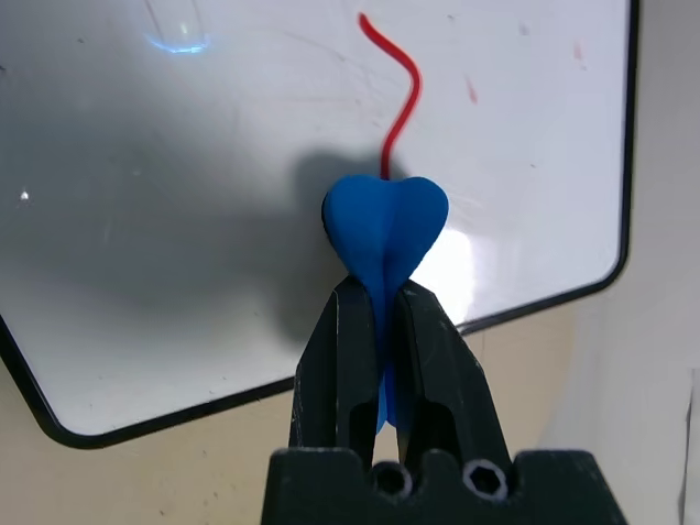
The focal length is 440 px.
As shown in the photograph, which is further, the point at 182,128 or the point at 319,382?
the point at 182,128

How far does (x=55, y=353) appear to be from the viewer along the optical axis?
0.413ft

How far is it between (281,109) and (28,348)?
0.101 meters

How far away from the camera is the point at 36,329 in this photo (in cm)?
12.3

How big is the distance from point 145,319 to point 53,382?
3.3 cm

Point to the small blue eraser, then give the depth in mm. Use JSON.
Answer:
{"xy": [385, 223], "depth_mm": 118}

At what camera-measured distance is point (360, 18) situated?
0.413 feet

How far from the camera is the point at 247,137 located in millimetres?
126

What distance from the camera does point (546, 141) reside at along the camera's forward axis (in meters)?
0.156

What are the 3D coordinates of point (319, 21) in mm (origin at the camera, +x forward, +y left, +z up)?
(123, 9, 69)

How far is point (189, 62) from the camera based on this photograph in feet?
0.380

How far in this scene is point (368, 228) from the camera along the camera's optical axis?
0.382ft

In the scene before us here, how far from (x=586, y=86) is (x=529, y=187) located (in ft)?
0.133

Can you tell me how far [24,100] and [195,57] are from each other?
0.044 metres

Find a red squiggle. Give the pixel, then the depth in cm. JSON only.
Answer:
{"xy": [415, 84], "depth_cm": 13.7}

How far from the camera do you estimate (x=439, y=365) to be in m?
0.087

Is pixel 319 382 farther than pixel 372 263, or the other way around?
pixel 372 263

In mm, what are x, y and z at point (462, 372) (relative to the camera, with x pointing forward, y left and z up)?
(86, -22, -22)
